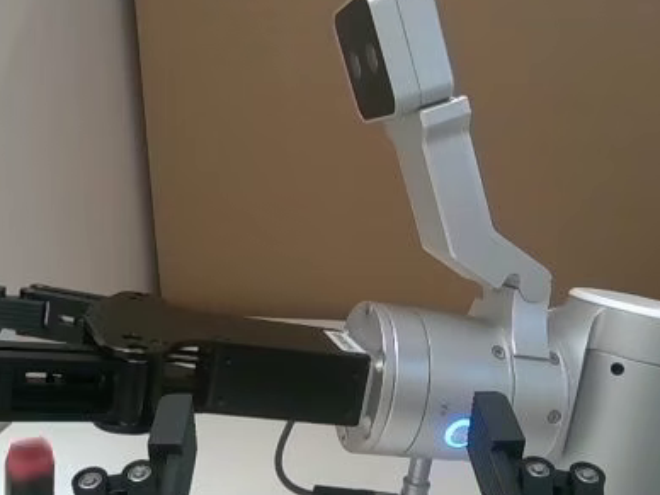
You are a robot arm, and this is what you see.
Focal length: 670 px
Identify the one closer to the camera: pixel (140, 225) or pixel (72, 257).
Pixel (72, 257)
Quick one: depth of pixel (264, 298)?
Around 31.4in
Pixel (392, 400) closer than pixel (318, 67)?
Yes
